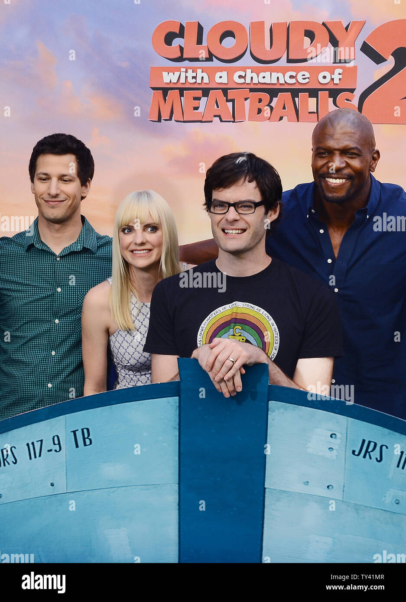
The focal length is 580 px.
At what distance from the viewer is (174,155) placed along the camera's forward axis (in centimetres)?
276

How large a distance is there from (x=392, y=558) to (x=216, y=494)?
1.82 feet

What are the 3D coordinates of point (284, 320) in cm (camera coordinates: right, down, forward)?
(28, 7, 201)

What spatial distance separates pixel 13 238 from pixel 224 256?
109 cm

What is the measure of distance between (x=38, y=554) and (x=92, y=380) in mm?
844

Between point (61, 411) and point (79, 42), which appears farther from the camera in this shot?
point (79, 42)

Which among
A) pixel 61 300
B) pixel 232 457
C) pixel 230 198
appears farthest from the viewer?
pixel 61 300

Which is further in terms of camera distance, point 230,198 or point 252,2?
point 252,2

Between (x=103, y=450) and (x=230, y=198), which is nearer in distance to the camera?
(x=103, y=450)

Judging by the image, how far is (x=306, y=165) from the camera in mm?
2789

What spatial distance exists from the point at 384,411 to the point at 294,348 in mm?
915

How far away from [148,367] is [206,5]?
169 centimetres

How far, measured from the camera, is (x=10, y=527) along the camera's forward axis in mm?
1708

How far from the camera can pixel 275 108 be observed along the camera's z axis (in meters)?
2.69

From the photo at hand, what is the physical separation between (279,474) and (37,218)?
5.65ft

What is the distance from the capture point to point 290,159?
9.07 feet

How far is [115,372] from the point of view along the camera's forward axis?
2.59 metres

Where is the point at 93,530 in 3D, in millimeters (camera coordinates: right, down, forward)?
(-317, 667, 1671)

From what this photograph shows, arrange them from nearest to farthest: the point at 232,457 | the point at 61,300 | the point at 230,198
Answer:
the point at 232,457 < the point at 230,198 < the point at 61,300

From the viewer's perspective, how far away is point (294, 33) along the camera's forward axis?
8.75 ft

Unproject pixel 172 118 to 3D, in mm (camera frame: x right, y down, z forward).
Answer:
(-146, -863, 2725)

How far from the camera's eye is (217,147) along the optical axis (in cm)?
275
